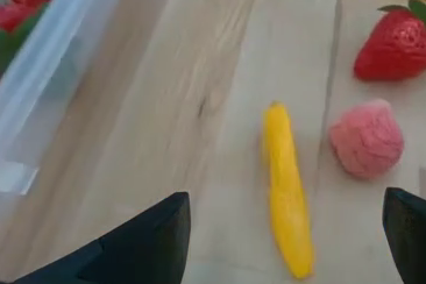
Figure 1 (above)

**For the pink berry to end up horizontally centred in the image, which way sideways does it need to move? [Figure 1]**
left

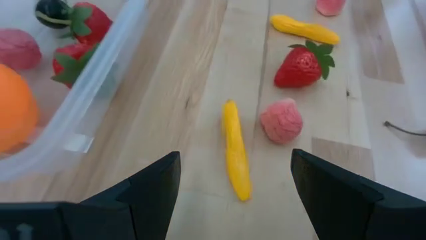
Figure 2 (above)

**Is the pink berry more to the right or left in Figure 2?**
right

